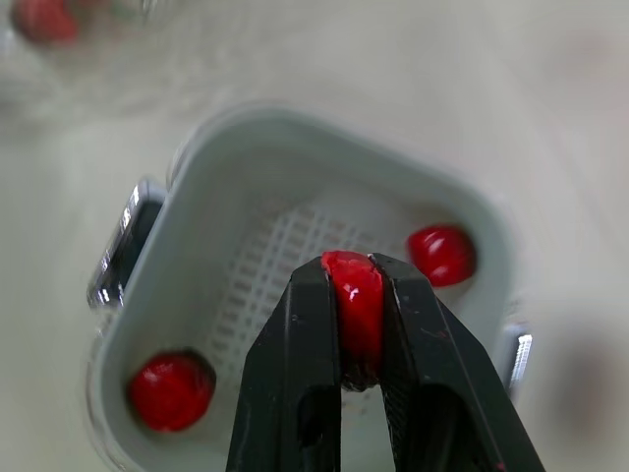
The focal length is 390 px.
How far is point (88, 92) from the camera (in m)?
0.207
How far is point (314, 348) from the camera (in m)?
0.060
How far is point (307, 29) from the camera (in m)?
0.234
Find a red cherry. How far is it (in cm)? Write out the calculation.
Position in the image: (442, 251)
Opposite edges: (433, 225), (452, 283)
Apparent size = sqrt((452 - 433)^2 + (283 - 225)^2) = 61 px
Physical size: about 2.6 cm
Distance from the camera = focal length * physical size / apparent size = 390 * 2.6 / 61 = 16.6 cm
